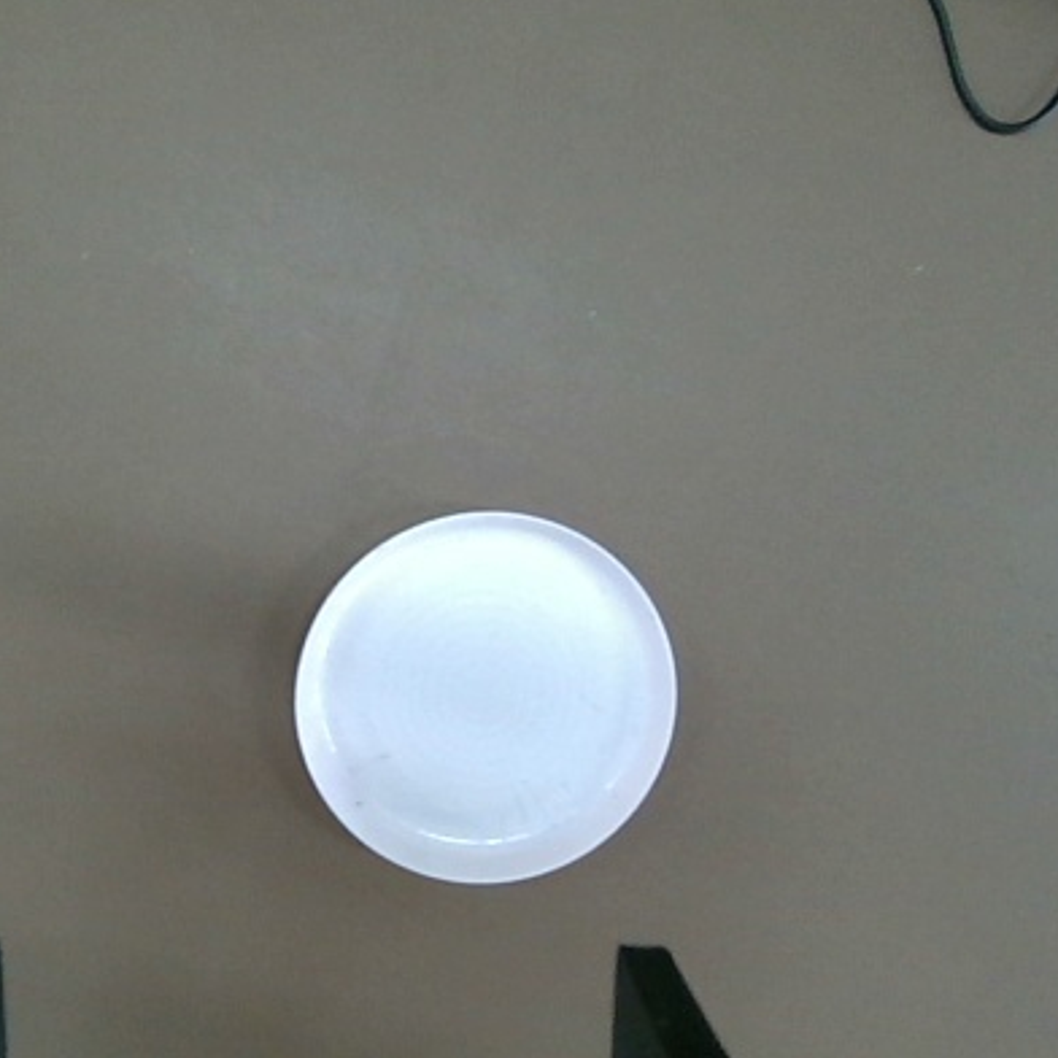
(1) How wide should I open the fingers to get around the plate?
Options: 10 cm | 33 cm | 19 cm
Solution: 19 cm
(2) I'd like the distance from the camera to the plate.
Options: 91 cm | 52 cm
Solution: 52 cm
